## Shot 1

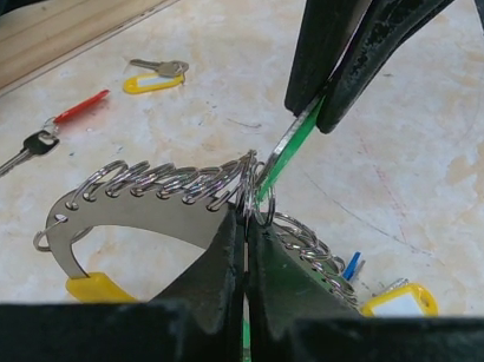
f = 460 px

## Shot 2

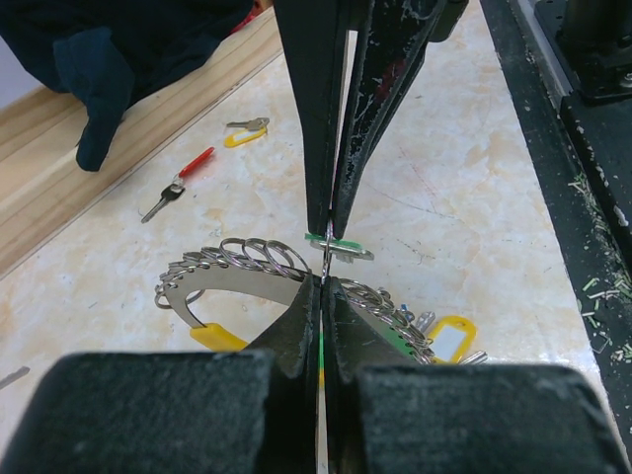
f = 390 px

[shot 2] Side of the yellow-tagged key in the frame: right.
